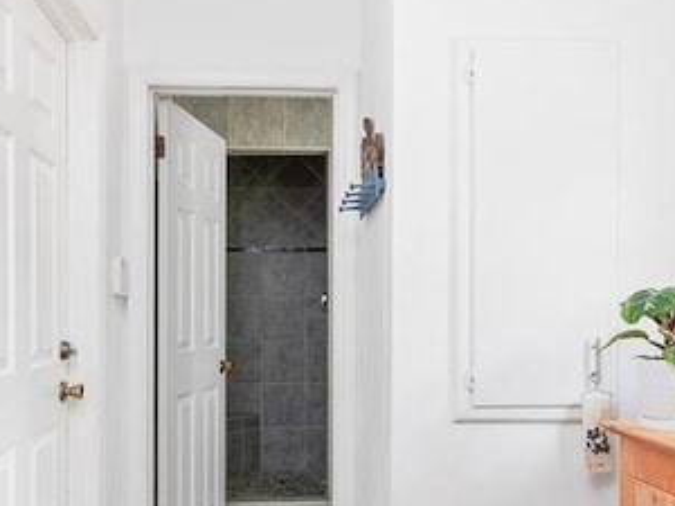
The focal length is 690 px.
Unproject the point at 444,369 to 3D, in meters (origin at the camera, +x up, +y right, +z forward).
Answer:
(-0.33, 0.30, 1.89)

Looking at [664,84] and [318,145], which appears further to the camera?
[318,145]

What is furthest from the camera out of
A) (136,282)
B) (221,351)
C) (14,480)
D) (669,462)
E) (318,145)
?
(318,145)

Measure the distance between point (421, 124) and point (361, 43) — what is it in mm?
906

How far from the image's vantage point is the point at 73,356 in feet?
6.96

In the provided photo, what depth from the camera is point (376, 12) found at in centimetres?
230

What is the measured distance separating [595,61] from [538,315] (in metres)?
0.73

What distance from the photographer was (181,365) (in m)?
2.86

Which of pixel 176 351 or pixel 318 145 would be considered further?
pixel 318 145

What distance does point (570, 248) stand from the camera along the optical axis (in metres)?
1.94

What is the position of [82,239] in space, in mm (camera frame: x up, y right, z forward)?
(32, -791, 2191)

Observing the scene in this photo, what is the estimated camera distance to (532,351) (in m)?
1.89

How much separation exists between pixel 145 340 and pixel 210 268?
2.27ft

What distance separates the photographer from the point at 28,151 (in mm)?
1878

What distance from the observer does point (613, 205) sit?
1.96 m

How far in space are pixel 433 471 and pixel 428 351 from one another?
13.1 inches

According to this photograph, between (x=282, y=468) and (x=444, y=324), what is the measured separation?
308 cm

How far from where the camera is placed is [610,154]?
6.48 ft

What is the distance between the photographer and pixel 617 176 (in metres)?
1.97

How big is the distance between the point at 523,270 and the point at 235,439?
306 cm

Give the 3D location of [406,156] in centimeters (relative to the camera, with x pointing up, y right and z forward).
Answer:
(26, 19, 195)

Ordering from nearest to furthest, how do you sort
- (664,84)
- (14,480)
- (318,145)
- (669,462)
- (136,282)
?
(669,462)
(14,480)
(664,84)
(136,282)
(318,145)

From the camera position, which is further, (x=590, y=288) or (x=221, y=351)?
(x=221, y=351)
